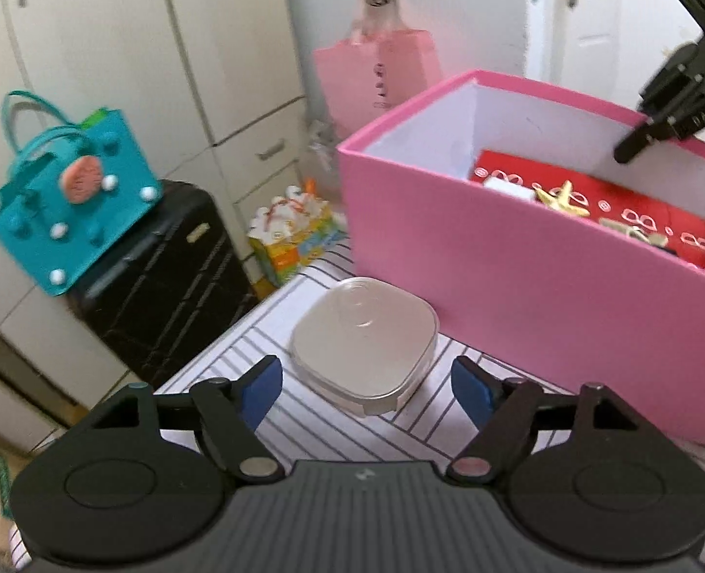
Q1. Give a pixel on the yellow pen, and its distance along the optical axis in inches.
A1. Not in frame.

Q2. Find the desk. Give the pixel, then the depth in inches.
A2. (310,415), 8.0 inches

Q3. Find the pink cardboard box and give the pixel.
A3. (528,279)

